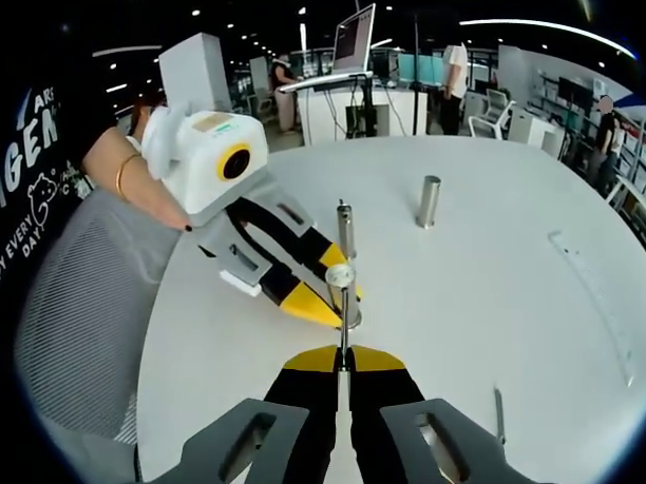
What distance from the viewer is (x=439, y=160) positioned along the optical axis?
403mm

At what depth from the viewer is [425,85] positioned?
4.232ft

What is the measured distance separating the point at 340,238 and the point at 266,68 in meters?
5.41

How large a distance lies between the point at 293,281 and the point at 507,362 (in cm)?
19.6

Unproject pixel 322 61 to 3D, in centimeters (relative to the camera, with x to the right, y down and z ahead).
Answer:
(-6.3, -386.7, 364.9)

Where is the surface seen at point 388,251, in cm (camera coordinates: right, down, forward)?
(7.2, 1.0, 23.8)

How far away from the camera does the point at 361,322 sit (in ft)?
0.59

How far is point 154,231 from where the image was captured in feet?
0.91

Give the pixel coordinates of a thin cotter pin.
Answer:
(345, 323)

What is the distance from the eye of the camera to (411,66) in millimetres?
1219

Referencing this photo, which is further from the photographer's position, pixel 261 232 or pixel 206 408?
pixel 261 232

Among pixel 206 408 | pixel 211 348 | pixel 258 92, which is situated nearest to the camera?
pixel 206 408

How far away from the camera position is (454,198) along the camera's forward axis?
0.30 m

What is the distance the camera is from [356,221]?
28.1cm

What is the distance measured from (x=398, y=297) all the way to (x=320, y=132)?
1.91 m

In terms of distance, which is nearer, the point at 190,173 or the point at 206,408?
the point at 190,173

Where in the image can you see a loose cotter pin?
(498, 404)

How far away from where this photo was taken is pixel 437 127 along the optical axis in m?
2.48

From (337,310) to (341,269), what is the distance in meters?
0.04
